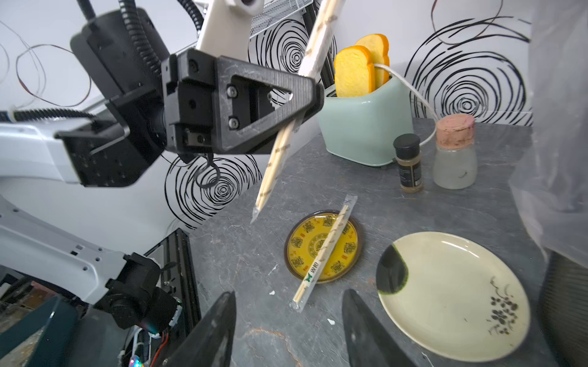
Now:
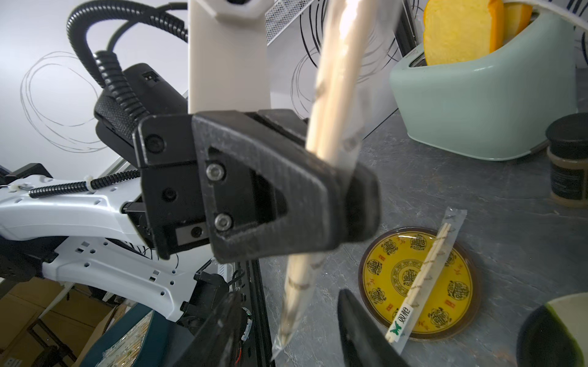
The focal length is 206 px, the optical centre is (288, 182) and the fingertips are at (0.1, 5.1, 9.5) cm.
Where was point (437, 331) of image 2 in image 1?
[335, 276]
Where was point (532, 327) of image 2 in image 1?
[383, 258]
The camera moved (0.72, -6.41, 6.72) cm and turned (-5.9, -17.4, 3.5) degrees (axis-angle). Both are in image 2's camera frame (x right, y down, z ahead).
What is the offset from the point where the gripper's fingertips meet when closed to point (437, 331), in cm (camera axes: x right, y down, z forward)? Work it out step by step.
Match in image 1: (335, 276)
Lens distortion: small
With the camera's turn undone = (335, 276) rotated by (5.9, 17.4, -3.5) degrees = (410, 256)
Parallax in y = 256 - 331 = -75 px
Pixels from centre = 256 - 182 = 74 px
Depth = (focal length * move down - pixels from centre * move ahead) / parallax = (206 * (-6.41) - 74 * 6.72) / (-75) = (-1320.46 - 497.28) / (-75) = -1817.74 / (-75) = 24.2 cm
Right of the camera ~ 17.6 cm
Down from the camera ~ 16.4 cm
From the fingertips = (right, down, depth) - fingertips = (17.6, 16.4, 24.2) - (0.1, 5.1, 9.5) = (17.5, 11.3, 14.7) cm
Between the fingers? no
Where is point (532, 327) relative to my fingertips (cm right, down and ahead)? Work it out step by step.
Match in image 1: (383, 258)
Lens distortion: small
With the camera's turn undone = (383, 258) rotated by (5.9, 17.4, -3.5) degrees = (474, 239)
Parallax in y = 239 - 327 = -88 px
Pixels from centre = 239 - 182 = 57 px
Depth = (focal length * move down - pixels from centre * move ahead) / parallax = (206 * (-6.41) - 57 * 6.72) / (-88) = (-1320.46 - 383.04) / (-88) = -1703.5 / (-88) = 19.4 cm
Right of the camera ~ 23.1 cm
Down from the camera ~ 12.8 cm
From the fingertips = (right, down, depth) - fingertips = (23.1, 12.8, 19.4) - (0.1, 5.1, 9.5) = (23.0, 7.7, 9.9) cm
Between the fingers? no
